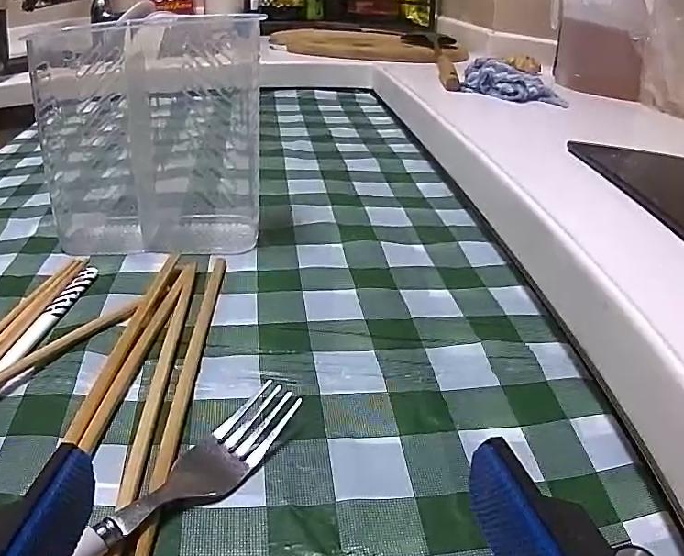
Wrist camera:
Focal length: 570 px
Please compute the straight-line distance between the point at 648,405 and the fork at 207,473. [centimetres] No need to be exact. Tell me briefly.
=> 18 centimeters
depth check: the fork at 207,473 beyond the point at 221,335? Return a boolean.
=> false
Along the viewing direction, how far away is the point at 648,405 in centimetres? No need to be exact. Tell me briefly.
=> 21 centimeters from the camera.
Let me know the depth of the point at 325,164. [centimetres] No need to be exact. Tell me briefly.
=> The camera is 53 centimeters from the point at 325,164.
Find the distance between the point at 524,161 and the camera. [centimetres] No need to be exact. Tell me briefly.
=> It's about 40 centimeters away.
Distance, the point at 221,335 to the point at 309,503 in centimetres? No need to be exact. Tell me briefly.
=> Straight line: 12 centimeters.
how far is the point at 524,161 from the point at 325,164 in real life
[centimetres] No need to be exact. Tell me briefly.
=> Around 20 centimeters, point to point.
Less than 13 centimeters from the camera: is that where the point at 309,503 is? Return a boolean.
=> false
